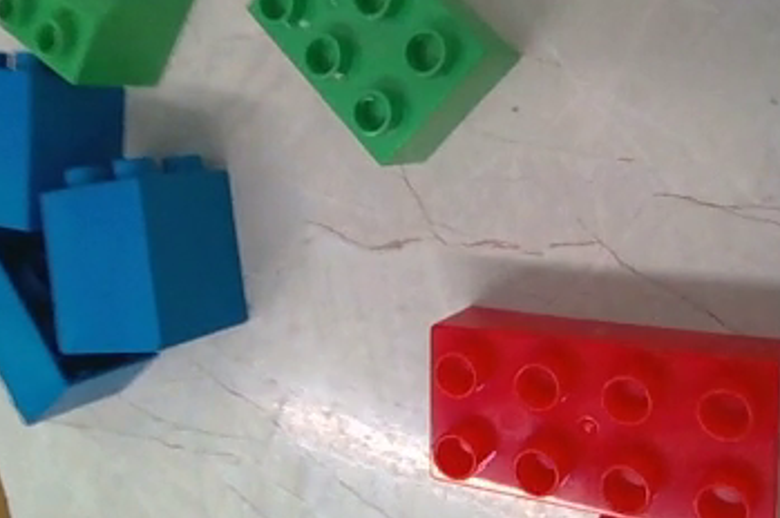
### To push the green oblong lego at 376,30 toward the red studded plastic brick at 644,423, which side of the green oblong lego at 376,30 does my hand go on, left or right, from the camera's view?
Left.

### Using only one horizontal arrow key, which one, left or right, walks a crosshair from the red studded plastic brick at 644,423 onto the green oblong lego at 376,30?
Left.

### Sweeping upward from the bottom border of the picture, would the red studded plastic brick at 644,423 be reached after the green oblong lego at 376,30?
No.

